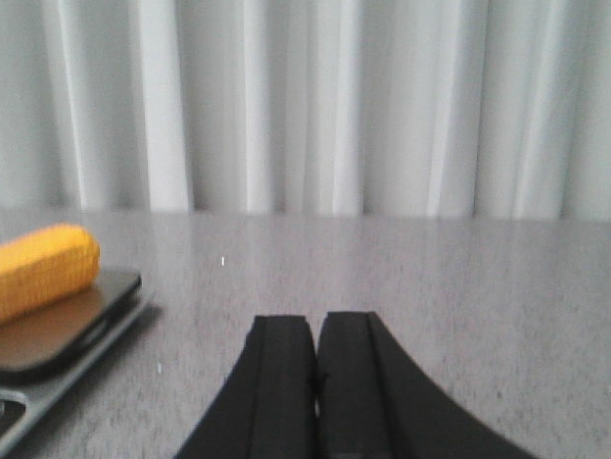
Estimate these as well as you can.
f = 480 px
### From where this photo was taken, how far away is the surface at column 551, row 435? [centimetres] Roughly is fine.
I'd say 28cm.

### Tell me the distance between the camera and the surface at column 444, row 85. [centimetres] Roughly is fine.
About 66cm.

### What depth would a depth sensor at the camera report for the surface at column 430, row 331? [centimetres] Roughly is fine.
Its depth is about 39cm.

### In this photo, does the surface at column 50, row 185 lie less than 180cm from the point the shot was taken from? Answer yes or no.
yes

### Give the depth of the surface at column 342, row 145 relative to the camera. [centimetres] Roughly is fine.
Maybe 70cm.

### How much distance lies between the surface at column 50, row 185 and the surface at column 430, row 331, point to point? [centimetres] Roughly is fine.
Looks like 67cm.

